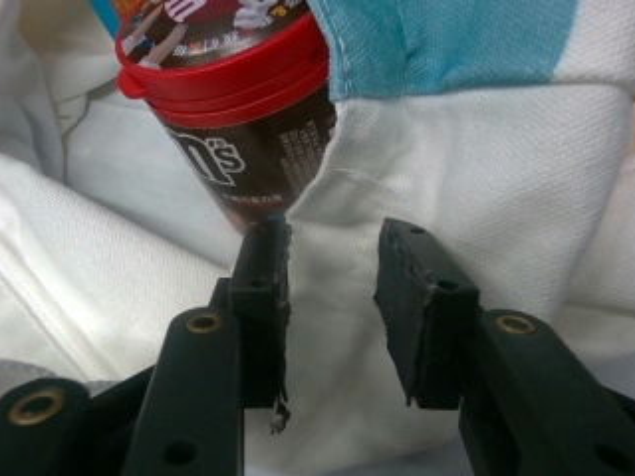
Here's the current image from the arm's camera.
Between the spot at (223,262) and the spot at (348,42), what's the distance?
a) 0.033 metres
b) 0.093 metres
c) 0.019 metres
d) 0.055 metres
b
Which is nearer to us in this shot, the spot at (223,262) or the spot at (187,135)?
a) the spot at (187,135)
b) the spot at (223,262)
a
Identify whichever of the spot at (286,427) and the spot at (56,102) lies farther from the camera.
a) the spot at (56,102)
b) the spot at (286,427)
a
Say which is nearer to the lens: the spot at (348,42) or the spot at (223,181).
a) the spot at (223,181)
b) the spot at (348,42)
b
